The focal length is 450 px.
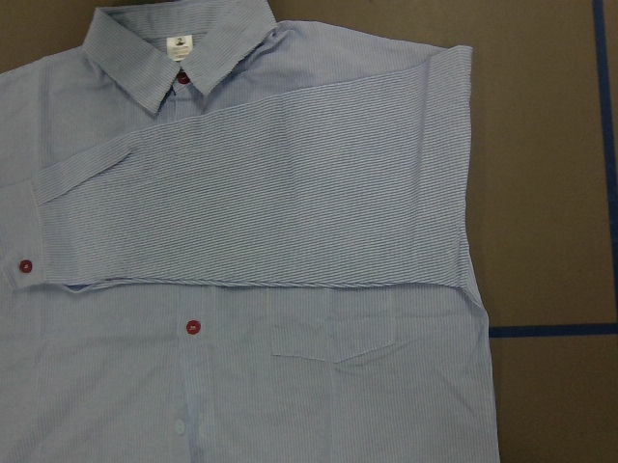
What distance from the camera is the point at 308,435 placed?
15.67 inches

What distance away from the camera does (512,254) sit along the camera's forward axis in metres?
0.405

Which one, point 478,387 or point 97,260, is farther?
point 97,260

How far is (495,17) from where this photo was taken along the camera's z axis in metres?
0.426

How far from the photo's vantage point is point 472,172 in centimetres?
41.4

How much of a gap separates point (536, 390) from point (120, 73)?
1.593ft

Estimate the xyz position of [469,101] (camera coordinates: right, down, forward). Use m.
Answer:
(0.148, -0.120, 0.415)

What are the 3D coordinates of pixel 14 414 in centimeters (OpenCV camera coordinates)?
(-27.8, 17.3, 41.6)

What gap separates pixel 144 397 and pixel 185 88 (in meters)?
0.295

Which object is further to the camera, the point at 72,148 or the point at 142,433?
the point at 72,148

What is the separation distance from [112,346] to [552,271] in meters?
0.409

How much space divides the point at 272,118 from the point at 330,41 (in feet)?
0.307

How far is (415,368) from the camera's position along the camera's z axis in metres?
0.399

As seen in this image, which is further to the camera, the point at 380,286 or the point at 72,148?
the point at 72,148

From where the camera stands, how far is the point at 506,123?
1.365 feet

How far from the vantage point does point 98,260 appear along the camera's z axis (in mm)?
423

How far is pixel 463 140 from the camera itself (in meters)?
0.405

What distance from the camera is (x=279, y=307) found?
0.406m

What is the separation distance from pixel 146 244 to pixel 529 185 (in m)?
0.361

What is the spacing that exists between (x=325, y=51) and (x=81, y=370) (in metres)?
0.380

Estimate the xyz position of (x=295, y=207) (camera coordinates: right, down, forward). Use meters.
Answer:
(-0.013, -0.021, 0.417)
